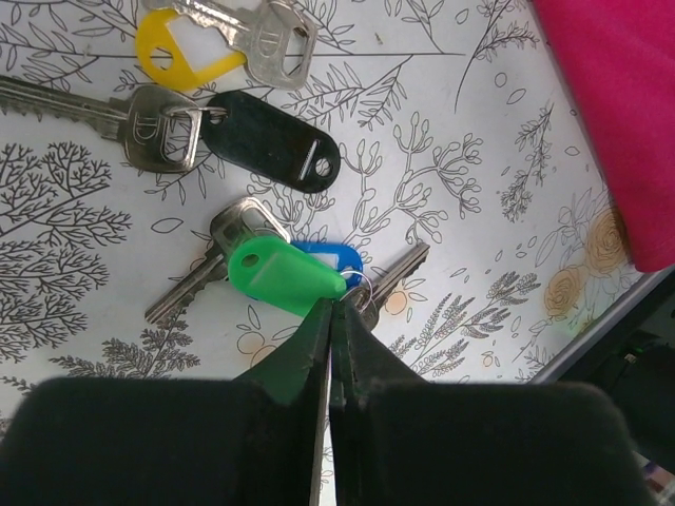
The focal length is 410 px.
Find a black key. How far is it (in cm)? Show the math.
Pixel: (258, 137)
Edges: (206, 111), (335, 176)
Size in the image = √((335 - 206)² + (176 - 111)²) = 144 px
True size ≈ 4.7 cm
Distance from the camera = focal length × true size / size in the image = 410 × 4.7 / 144 = 13.4 cm
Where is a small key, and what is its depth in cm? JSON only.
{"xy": [134, 121], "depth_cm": 11.7}
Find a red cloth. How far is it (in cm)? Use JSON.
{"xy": [613, 46], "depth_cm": 17.2}
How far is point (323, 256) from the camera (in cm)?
15.2
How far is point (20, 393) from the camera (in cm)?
12.2
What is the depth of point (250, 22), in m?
0.123
